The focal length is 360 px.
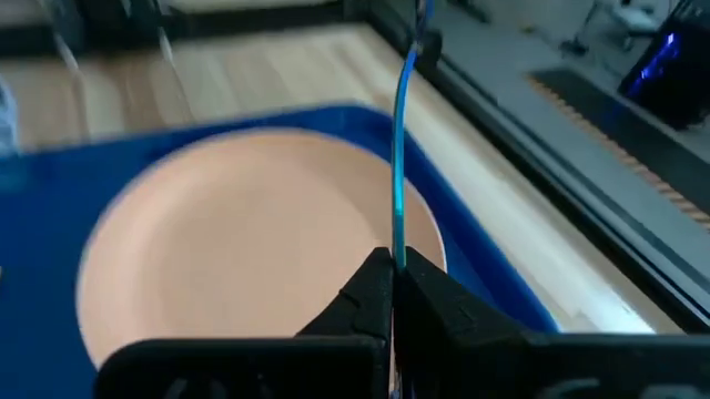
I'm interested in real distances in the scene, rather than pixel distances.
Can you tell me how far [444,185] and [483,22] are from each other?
2.883 metres

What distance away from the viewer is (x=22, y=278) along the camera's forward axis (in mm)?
251

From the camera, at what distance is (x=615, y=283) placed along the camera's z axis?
1.063ft

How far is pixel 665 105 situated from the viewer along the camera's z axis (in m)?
2.192

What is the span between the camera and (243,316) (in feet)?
0.838

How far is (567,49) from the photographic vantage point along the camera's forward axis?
8.740ft

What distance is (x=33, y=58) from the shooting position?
1.359ft

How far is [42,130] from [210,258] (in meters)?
0.236

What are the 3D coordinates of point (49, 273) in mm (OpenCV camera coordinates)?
(-225, 53, 256)

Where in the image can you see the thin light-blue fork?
[396,132]

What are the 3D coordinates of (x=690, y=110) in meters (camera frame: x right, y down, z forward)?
(1.914, -0.520, 2.085)

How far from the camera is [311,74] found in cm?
47.5

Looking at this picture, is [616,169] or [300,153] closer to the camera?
[300,153]

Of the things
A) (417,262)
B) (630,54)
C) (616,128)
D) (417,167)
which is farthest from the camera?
(630,54)

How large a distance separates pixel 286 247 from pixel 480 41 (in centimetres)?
266.8

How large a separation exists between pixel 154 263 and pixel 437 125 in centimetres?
33.1

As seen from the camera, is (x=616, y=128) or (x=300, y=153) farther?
(x=616, y=128)

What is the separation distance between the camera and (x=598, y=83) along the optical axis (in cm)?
238.3
